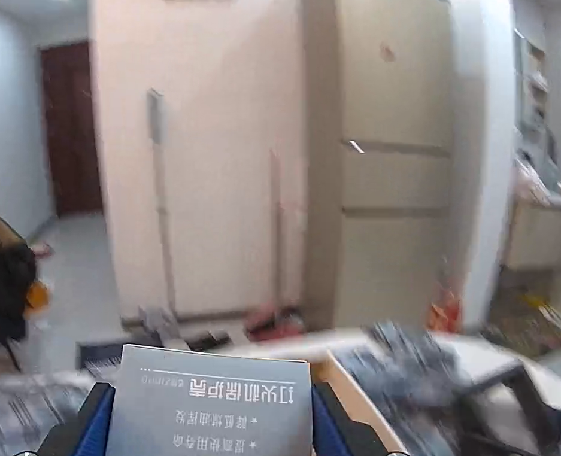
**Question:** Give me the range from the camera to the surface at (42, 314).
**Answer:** 1.85 m

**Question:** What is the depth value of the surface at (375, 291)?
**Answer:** 1.49 m

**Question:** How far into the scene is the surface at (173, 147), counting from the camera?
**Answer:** 1.59 m

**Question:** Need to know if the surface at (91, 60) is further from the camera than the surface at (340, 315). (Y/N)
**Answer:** Y

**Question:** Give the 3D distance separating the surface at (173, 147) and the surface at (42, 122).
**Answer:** 3.11 m

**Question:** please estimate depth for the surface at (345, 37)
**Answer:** 1.17 m

